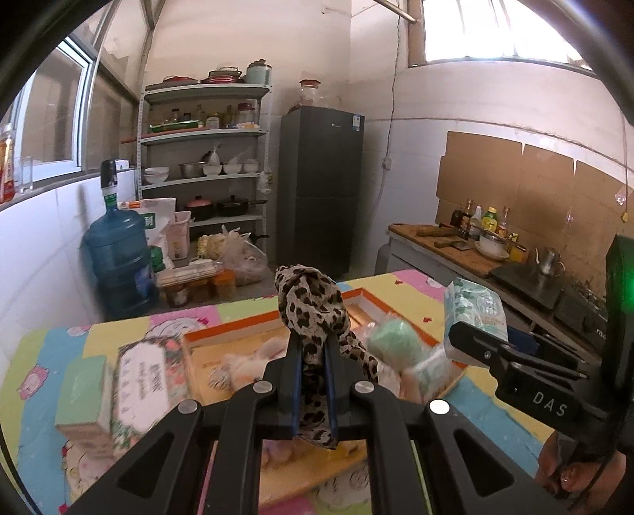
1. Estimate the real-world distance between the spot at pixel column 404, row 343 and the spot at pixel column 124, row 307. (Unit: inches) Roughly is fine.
Straight line: 37 inches.
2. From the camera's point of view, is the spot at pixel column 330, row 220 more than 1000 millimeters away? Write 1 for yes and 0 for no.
1
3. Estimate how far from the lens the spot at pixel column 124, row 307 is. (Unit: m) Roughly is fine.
The spot at pixel column 124, row 307 sits about 0.72 meters away.
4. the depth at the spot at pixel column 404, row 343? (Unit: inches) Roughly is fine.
Its depth is about 9 inches.
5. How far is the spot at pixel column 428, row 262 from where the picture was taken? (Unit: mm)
It's 1008 millimeters away.
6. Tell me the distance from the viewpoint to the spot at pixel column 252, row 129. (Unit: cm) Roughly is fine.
Roughly 156 centimeters from the viewpoint.
